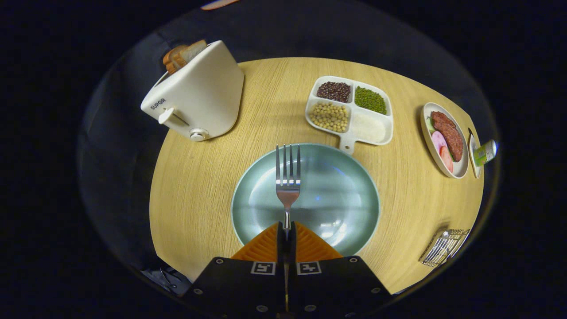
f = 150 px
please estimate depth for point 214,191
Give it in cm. 23.8 centimetres
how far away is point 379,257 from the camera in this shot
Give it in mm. 157 millimetres
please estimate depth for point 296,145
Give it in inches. 7.7 inches
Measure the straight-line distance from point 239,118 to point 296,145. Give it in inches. 6.3 inches
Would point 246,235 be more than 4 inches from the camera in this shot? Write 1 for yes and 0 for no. 1
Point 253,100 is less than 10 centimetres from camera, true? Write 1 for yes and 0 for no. 0
